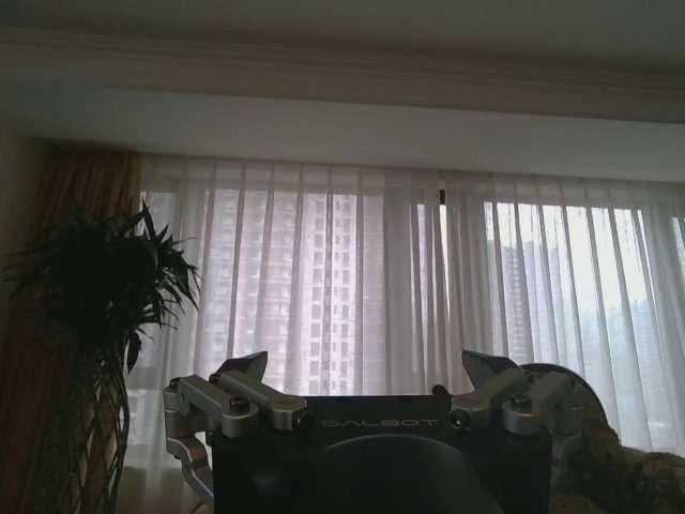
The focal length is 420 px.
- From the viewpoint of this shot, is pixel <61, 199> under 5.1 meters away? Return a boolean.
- True
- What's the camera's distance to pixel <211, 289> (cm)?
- 252.7 centimeters.
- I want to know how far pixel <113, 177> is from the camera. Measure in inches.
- 98.2 inches.
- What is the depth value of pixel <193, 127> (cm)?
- 222.4 centimeters.
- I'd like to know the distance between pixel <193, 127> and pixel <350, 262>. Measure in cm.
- 117.7 centimeters.
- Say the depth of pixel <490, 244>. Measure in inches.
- 109.2 inches.
